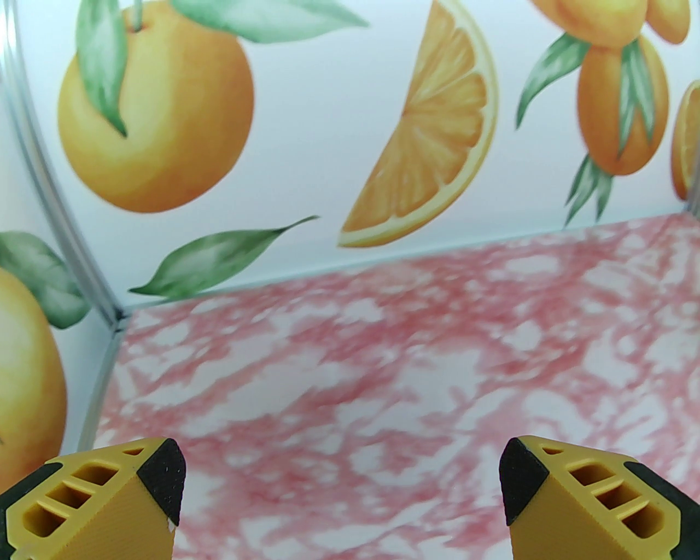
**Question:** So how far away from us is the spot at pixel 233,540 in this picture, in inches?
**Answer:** It's 9.4 inches away.

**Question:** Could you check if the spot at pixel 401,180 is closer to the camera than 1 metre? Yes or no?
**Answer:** Yes

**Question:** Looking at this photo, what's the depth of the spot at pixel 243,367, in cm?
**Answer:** Close to 38.8 centimetres.

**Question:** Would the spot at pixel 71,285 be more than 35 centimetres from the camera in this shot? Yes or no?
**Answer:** Yes

